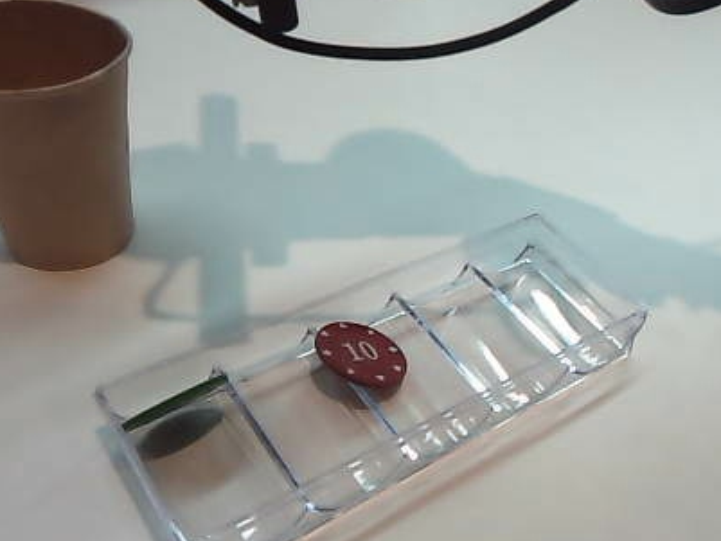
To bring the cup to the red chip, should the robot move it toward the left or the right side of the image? Right
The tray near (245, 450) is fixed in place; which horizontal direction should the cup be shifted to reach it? Right
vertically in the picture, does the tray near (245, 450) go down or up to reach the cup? Up
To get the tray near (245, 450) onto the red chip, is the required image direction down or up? Up
